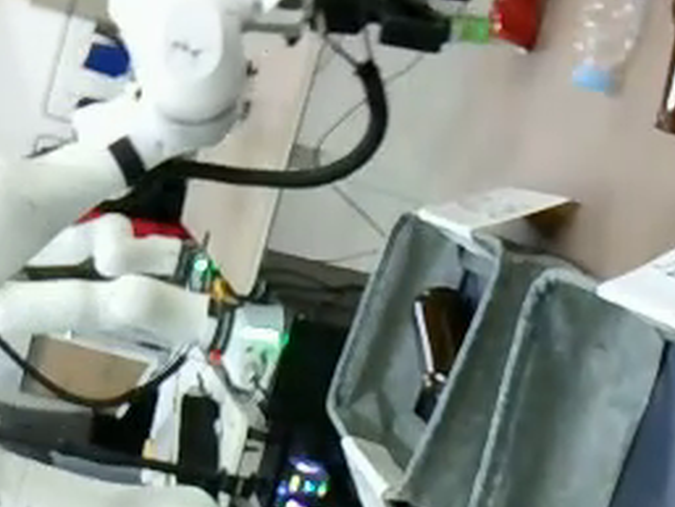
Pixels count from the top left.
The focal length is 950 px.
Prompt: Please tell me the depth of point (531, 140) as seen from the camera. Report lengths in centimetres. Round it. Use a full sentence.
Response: The camera sees point (531, 140) at a depth of 90 centimetres.

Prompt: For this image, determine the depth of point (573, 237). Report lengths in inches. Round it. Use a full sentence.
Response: Point (573, 237) sits 31 inches from the camera.

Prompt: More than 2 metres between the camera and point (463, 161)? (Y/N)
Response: N

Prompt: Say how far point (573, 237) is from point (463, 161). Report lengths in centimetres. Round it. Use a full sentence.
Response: distance from point (573, 237) to point (463, 161) is roughly 28 centimetres

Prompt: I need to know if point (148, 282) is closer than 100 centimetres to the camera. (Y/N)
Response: N

